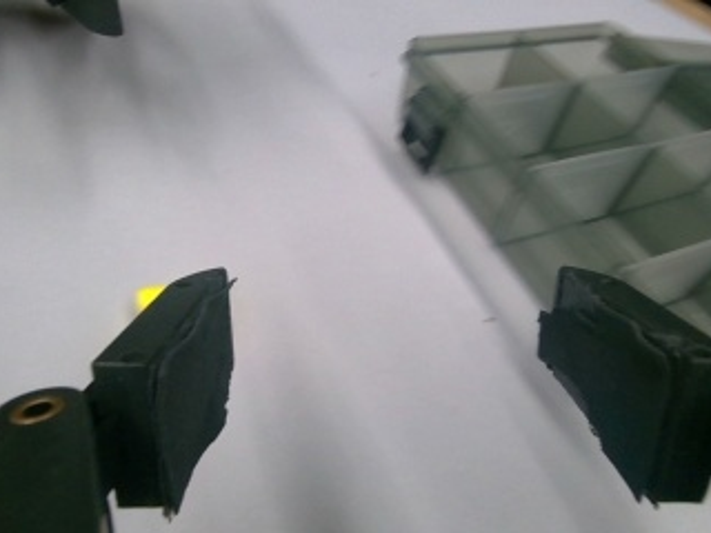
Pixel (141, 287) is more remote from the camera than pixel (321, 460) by three centimetres.
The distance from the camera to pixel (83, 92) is twenty-four centimetres.
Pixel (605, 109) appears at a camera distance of twenty-one centimetres.
